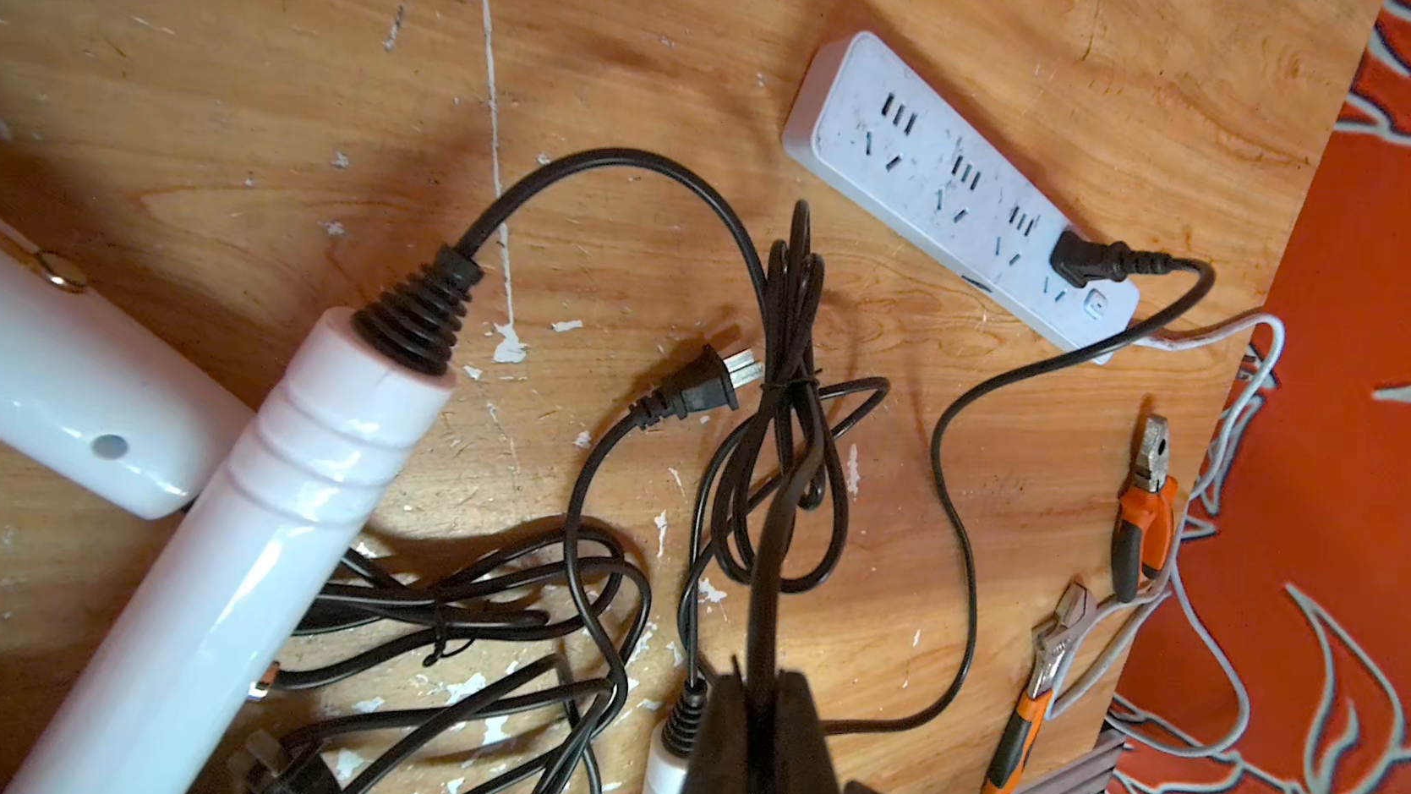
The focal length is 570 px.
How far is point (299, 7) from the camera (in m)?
0.149
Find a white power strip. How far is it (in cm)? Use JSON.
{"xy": [875, 132], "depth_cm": 21.0}
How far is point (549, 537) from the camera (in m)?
0.219
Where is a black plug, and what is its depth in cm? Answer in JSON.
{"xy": [1083, 262], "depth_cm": 26.4}
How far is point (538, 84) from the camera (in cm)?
17.9
